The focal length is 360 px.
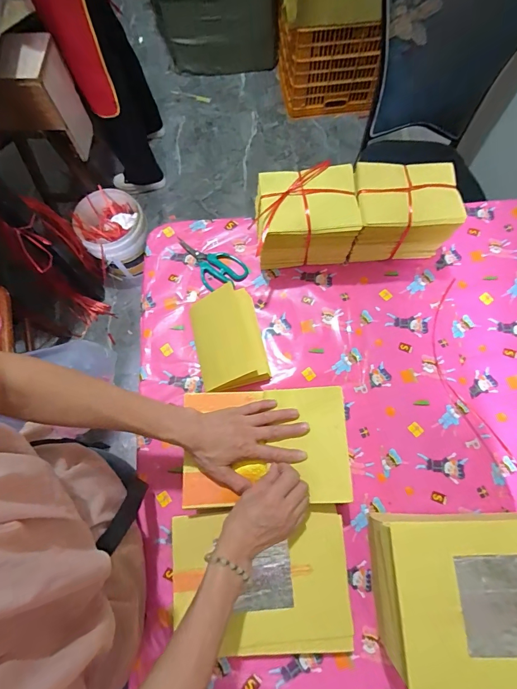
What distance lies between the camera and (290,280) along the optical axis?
678 millimetres

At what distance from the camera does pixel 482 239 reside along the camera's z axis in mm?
691

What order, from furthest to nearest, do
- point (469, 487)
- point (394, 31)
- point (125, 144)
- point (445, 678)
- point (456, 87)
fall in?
point (125, 144) → point (456, 87) → point (394, 31) → point (469, 487) → point (445, 678)

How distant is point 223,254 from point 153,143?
4.219 ft

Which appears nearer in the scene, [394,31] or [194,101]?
[394,31]

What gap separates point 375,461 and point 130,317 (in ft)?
3.73

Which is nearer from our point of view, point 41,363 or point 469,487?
point 41,363

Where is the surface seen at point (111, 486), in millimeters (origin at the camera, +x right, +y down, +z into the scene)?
(-198, 191, 482)

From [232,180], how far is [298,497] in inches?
57.88

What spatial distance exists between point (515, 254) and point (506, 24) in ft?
2.01

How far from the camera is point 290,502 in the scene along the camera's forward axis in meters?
0.45

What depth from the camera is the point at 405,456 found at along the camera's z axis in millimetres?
583

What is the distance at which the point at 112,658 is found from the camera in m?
0.38

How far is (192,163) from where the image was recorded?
1.64m

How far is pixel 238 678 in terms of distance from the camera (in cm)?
49.0

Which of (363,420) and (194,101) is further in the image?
(194,101)

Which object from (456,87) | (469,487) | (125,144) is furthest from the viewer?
(125,144)

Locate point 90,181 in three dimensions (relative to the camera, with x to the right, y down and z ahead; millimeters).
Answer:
(-735, -713, 1568)

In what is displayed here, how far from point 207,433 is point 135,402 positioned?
100mm

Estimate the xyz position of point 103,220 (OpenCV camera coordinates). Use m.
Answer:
(-0.583, -0.465, 1.348)

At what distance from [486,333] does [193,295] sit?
0.54 metres

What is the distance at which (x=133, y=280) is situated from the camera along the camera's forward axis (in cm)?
148.3

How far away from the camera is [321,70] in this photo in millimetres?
1466
